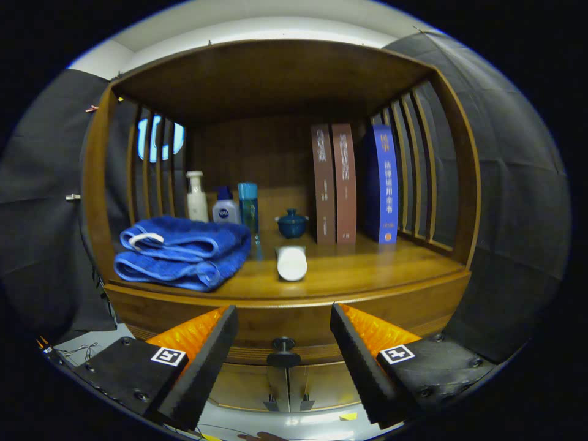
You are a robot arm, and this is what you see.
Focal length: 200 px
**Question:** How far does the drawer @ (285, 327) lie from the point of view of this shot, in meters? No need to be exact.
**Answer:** 0.17

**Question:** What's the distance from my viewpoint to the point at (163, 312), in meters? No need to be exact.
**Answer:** 0.17

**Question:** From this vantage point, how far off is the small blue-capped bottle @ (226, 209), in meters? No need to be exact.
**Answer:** 0.42

